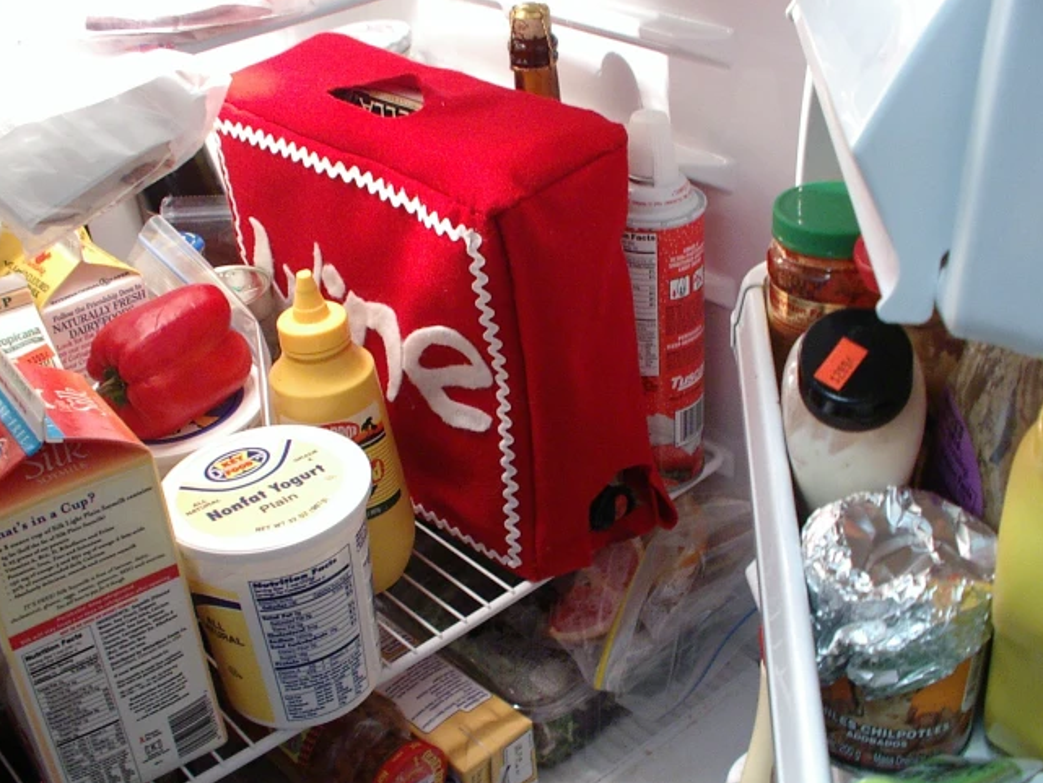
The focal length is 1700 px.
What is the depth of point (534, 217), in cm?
90.6
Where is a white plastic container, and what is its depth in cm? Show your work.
Location: (280, 568)
Edge pixels: (254, 428), (309, 725)
Size in pixels = sqrt((309 - 254)^2 + (725 - 428)^2) = 302 px
Physical size: about 15.4 cm
Distance from the camera = focal length * physical size / size in pixels = 1700 * 15.4 / 302 = 86.7 cm
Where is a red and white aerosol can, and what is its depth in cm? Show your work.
Location: (667, 292)
Edge pixels: (651, 109), (684, 481)
Size in pixels = sqrt((684 - 651)^2 + (481 - 109)^2) = 373 px
Physical size: about 22.7 cm
Distance from the camera = focal length * physical size / size in pixels = 1700 * 22.7 / 373 = 103.5 cm
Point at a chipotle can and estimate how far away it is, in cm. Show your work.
Location: (898, 624)
Edge pixels: (898, 487), (898, 767)
Size in pixels = 767 - 487 = 280 px
Physical size: about 11.7 cm
Distance from the camera = focal length * physical size / size in pixels = 1700 * 11.7 / 280 = 71.0 cm
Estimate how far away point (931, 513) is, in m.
0.737
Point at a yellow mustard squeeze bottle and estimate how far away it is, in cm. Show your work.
Location: (345, 411)
Edge pixels: (296, 277), (404, 567)
Size in pixels = sqrt((404 - 296)^2 + (567 - 277)^2) = 309 px
Physical size: about 17.2 cm
Distance from the camera = focal length * physical size / size in pixels = 1700 * 17.2 / 309 = 94.6 cm
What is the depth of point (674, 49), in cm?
106.7
